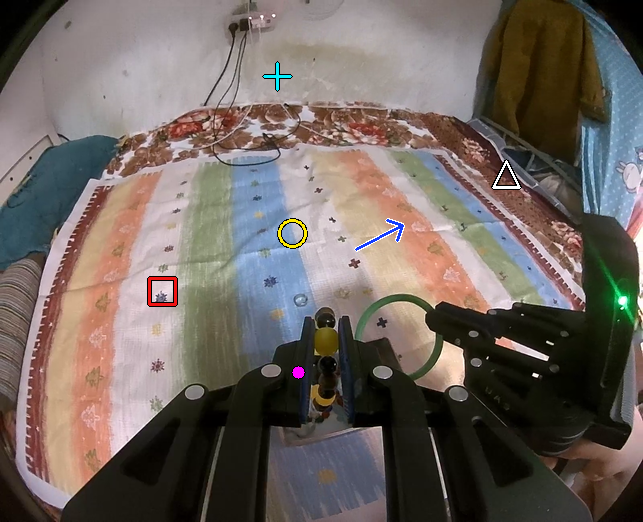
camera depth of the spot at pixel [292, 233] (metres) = 0.46
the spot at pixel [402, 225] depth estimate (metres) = 0.51
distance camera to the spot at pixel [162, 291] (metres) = 0.34
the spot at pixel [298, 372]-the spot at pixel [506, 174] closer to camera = spot at pixel [298, 372]
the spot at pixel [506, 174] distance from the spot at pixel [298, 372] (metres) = 1.22
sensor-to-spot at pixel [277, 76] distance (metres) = 0.73
